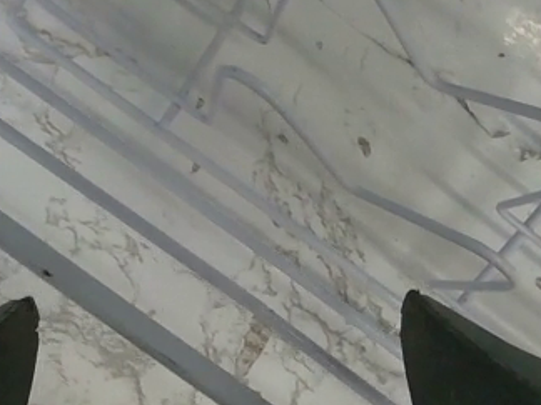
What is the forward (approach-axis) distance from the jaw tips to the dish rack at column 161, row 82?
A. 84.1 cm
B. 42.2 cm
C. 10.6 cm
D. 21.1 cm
C
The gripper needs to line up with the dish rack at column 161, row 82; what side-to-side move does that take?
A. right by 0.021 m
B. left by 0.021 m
B
